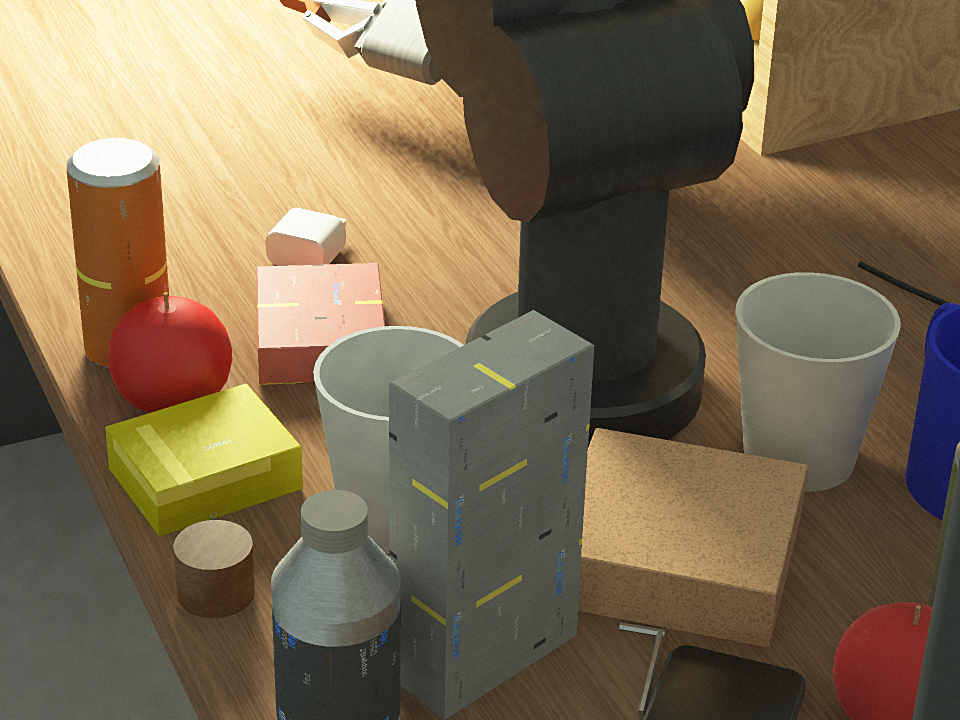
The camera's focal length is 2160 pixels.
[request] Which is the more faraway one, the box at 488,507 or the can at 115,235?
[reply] The can
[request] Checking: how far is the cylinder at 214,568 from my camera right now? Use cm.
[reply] About 109.3 cm
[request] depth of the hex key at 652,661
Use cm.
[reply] About 108.5 cm
